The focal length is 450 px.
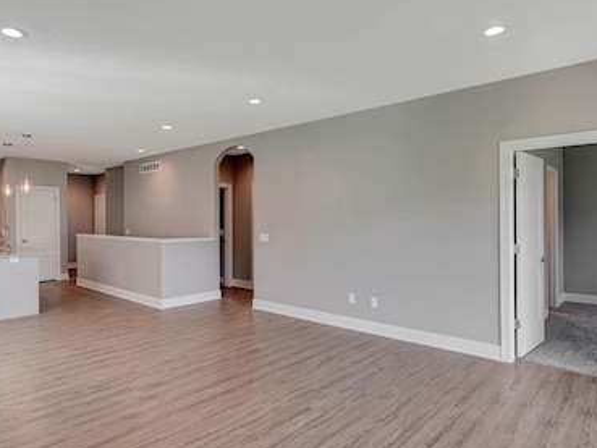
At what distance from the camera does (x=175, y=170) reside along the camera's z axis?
8.20 metres

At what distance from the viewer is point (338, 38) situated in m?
3.27

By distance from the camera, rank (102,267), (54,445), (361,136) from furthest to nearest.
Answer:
1. (102,267)
2. (361,136)
3. (54,445)

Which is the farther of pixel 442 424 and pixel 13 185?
pixel 13 185

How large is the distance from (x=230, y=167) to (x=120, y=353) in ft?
17.4

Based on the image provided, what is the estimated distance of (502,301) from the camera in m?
4.40

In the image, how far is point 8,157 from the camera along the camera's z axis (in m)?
8.65

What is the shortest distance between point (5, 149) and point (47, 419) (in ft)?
21.7

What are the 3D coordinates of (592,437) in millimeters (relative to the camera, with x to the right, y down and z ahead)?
(1817, 1332, 2904)

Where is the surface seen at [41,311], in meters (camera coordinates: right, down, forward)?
(-3.86, 1.31, 6.42)

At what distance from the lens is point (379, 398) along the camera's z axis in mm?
3425

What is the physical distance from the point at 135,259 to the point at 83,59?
443 centimetres

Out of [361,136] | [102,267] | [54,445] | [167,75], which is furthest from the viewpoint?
[102,267]

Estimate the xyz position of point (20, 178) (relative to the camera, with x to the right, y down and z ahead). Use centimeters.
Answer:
(-577, -93, 889)

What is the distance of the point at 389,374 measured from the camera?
3.97 meters

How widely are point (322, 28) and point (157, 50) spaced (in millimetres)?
1273

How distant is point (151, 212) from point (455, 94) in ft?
20.4

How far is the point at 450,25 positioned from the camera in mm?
3095

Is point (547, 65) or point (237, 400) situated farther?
point (547, 65)

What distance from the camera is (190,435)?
9.02 feet

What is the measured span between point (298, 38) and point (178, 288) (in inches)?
190

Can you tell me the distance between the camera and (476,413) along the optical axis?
322 centimetres
